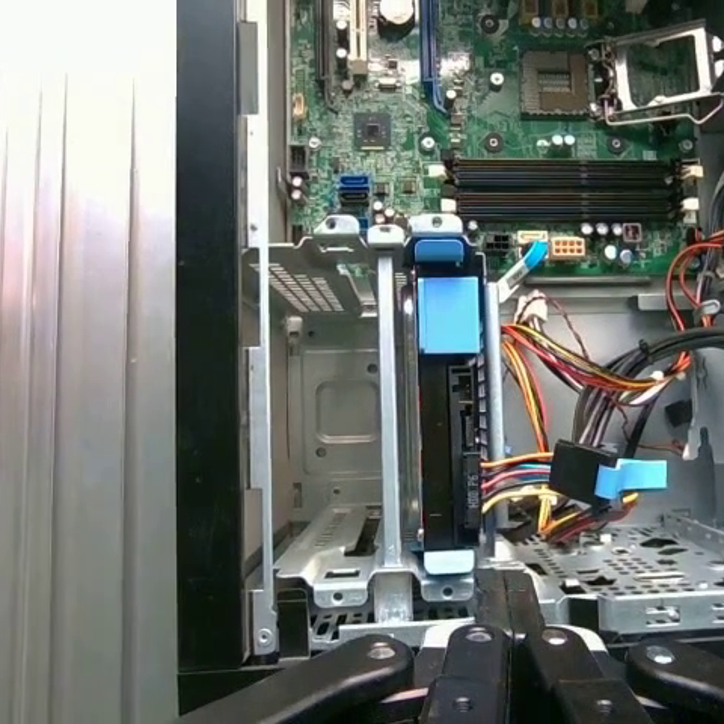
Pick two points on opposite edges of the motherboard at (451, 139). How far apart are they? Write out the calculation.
Physical size ~ 25.1 cm
Endpoints: (290, 139), (696, 139)
Apparent size = 696 - 290 = 406 px
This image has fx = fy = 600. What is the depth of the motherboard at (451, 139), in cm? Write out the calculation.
Depth = focal length * physical size / apparent size = 600 * 25.1 / 406 = 37.1 cm
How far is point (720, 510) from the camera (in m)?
0.36
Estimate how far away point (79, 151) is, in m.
0.37
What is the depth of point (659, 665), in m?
0.10
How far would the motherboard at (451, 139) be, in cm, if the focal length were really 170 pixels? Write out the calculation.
Depth = focal length * physical size / apparent size = 170 * 25.1 / 406 = 10.5 cm
